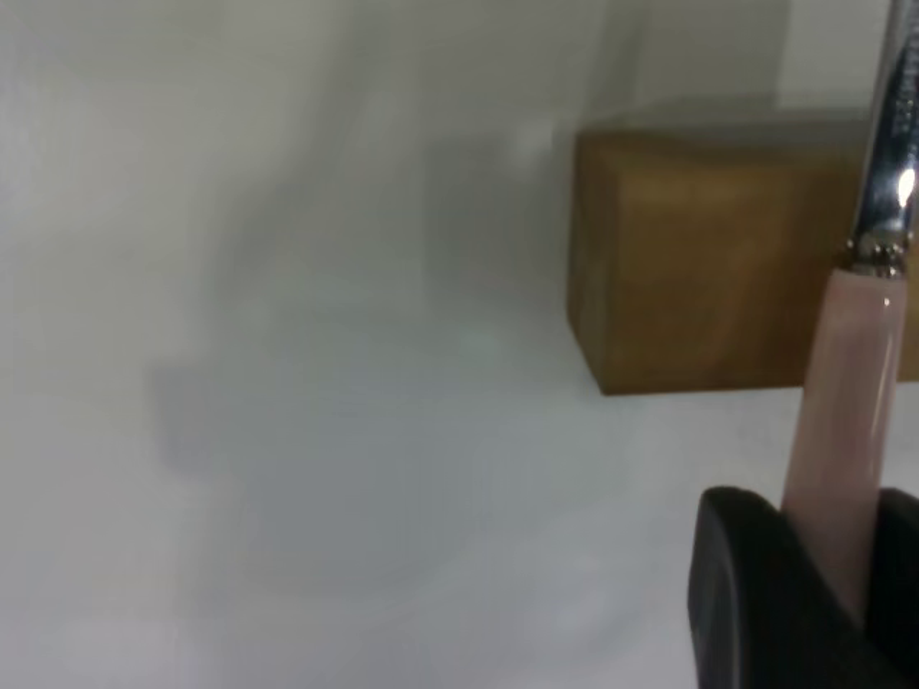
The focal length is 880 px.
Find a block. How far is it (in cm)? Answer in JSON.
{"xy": [704, 259], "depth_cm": 11.2}
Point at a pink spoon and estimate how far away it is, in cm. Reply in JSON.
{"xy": [847, 416], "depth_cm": 10.9}
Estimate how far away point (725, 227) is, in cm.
11.0
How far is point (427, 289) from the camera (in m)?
0.142
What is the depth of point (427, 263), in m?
0.140
